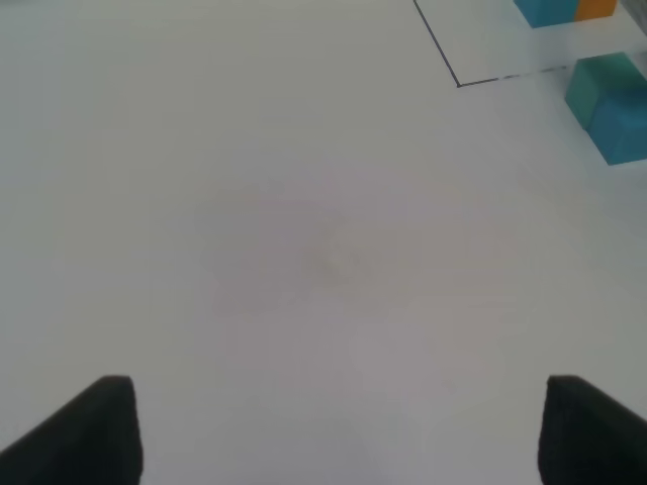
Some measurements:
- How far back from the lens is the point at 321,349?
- 38.2 cm or so.
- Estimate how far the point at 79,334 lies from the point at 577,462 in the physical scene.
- Estimated: 34.8 cm.
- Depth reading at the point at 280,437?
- About 34.9 cm from the camera.
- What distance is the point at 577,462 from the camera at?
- The point at 577,462 sits about 10.7 cm away.
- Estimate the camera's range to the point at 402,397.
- Estimated at 36.2 cm.
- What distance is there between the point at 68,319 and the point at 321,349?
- Around 16.5 cm, point to point.
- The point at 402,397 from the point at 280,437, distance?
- roughly 7.5 cm
